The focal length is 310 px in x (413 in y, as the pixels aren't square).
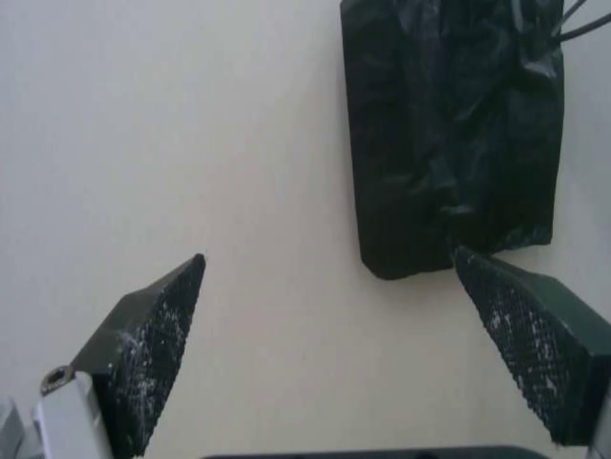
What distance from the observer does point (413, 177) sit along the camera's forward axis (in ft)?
1.429

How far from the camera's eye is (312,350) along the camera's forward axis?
1.696ft

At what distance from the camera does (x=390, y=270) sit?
47.0 centimetres

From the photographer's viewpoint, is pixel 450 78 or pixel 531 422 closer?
pixel 450 78

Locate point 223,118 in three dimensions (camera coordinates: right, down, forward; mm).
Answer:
(-123, -127, 459)

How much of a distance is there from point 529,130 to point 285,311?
403 mm

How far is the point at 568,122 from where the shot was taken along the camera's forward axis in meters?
0.468

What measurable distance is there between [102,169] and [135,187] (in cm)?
5.2

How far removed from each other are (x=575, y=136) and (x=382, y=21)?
329 mm

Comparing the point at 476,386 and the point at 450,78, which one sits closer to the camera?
the point at 450,78

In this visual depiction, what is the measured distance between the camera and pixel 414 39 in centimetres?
40.9

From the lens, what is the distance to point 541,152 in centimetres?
43.4

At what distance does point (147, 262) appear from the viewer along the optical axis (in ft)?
1.611

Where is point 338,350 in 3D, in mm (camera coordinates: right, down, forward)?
(52, 146, 518)

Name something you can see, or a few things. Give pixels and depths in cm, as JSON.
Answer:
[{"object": "black pack", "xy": [451, 133], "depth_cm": 42.8}]

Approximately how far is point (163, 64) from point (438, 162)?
40.4cm

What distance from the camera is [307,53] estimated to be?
0.446 meters
